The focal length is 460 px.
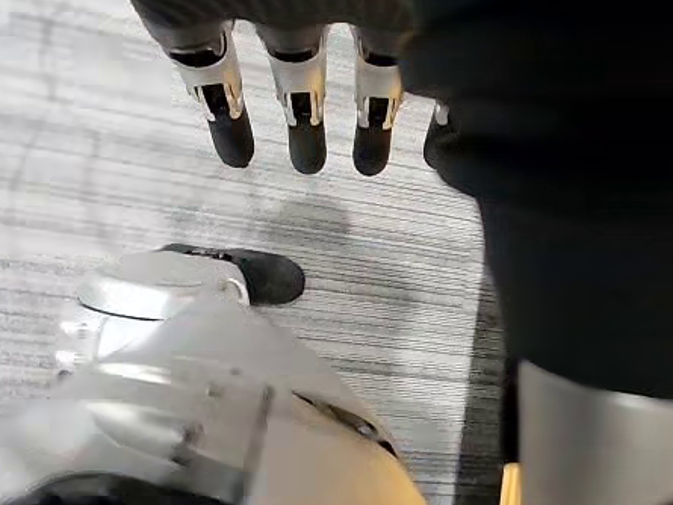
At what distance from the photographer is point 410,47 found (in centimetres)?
6.2

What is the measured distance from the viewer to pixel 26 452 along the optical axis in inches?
4.60

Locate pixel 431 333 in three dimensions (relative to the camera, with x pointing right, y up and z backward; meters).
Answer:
(0.143, -0.119, -0.684)

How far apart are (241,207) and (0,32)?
359 mm

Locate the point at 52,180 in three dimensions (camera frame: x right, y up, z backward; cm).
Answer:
(-35.3, 9.0, -56.9)

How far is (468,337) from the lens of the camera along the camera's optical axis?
698mm

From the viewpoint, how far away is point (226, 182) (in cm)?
61.7

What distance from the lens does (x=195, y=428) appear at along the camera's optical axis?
0.429 ft

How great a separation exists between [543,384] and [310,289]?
0.583 metres

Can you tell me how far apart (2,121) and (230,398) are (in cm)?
59.2

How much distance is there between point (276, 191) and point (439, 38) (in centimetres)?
58.8

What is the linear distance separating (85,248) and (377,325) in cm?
40.1

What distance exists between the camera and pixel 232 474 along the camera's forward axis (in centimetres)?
11.9

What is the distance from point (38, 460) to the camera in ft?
0.371

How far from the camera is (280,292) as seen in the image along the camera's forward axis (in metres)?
0.630

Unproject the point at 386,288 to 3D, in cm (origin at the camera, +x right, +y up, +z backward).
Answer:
(7.4, -5.0, -66.8)

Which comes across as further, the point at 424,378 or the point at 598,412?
the point at 424,378

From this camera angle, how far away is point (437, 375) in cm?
68.4

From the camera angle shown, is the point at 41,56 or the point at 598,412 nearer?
the point at 598,412

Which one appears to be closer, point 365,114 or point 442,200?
point 365,114

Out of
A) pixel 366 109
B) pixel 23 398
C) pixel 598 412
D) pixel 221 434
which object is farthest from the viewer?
pixel 23 398

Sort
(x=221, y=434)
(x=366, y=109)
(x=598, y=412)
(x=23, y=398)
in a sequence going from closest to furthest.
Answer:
1. (x=598, y=412)
2. (x=221, y=434)
3. (x=366, y=109)
4. (x=23, y=398)

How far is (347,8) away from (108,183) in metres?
0.582
